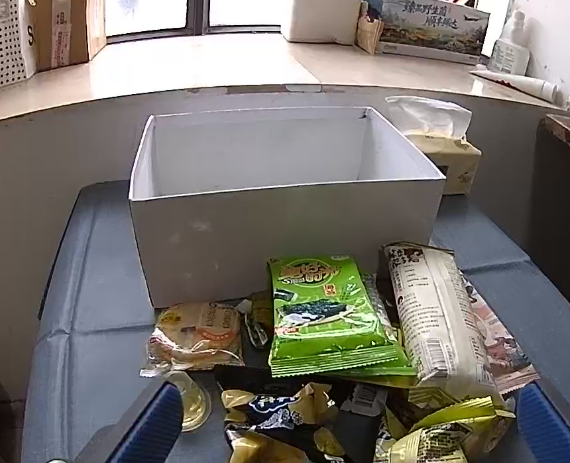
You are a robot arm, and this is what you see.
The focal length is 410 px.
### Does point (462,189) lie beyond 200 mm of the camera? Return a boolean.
true

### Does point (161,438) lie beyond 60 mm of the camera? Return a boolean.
true

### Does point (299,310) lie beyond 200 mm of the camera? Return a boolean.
true

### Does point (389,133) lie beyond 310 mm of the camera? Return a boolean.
true

